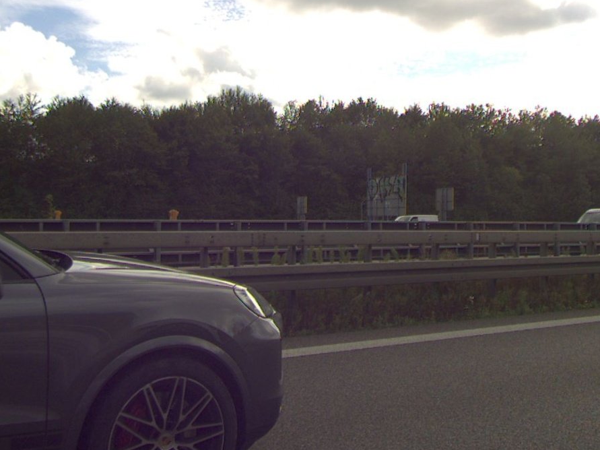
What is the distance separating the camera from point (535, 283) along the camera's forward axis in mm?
11750

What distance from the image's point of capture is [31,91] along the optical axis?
233ft

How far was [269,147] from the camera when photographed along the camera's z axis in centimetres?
7964

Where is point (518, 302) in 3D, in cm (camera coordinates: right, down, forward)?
(328, 112, 1043)

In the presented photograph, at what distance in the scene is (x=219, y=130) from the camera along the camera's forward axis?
2988 inches

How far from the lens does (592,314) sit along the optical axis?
9.90m

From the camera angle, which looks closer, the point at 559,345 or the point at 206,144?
the point at 559,345

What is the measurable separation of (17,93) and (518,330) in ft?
231

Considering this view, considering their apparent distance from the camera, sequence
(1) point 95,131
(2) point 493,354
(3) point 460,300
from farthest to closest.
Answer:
1. (1) point 95,131
2. (3) point 460,300
3. (2) point 493,354

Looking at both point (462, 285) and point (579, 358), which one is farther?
point (462, 285)

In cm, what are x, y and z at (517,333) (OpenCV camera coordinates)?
(259, 124, 831)

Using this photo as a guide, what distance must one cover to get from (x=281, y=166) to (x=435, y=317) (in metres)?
70.7

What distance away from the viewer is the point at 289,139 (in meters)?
79.5

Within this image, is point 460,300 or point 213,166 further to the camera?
point 213,166

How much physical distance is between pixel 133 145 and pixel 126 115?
347 cm

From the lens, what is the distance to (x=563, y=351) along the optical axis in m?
7.28

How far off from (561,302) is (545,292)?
0.35 metres

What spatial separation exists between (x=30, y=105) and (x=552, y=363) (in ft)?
242

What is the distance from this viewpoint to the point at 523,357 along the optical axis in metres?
6.89

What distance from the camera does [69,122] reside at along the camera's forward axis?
66.2 m

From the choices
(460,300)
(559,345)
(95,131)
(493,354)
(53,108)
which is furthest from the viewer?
(53,108)

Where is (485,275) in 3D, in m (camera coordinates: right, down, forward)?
(3.01, 0.78, 11.22)

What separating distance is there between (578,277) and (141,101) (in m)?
70.3
